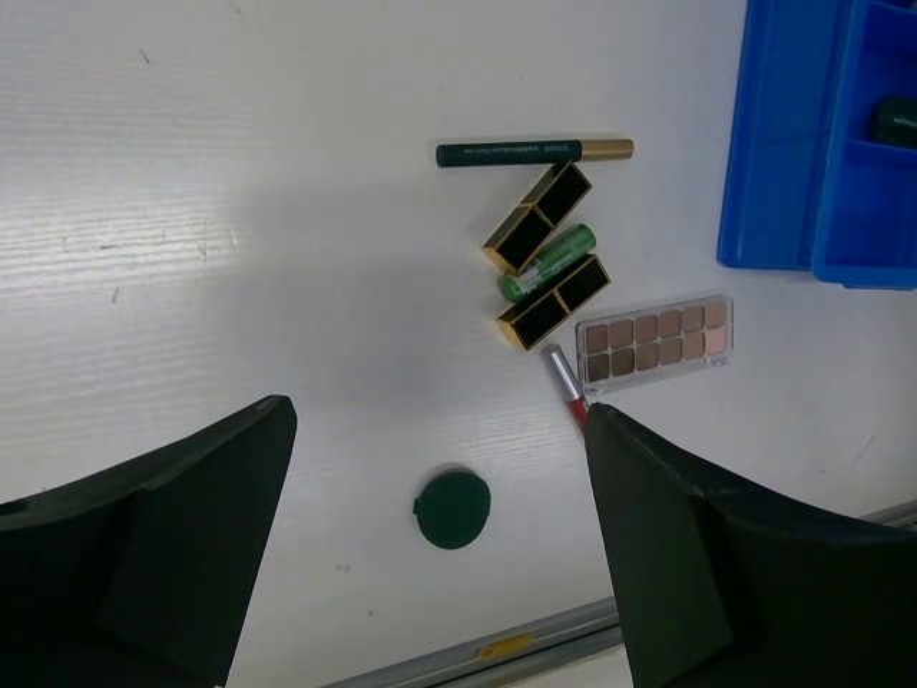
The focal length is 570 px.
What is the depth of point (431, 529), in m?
0.372
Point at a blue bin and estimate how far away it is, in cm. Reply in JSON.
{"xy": [820, 199], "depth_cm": 33.2}
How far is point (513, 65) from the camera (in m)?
0.339
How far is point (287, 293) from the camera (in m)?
0.320
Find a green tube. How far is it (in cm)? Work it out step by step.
Position in the image: (578, 240)
Opposite edges: (503, 294), (591, 230)
Span in the image = √((591 − 503)² + (294 − 230)²) = 109 px
Actual span ≈ 7.0 cm
Depth = focal length × actual span / span in the image = 570 × 7.0 / 109 = 36.6 cm
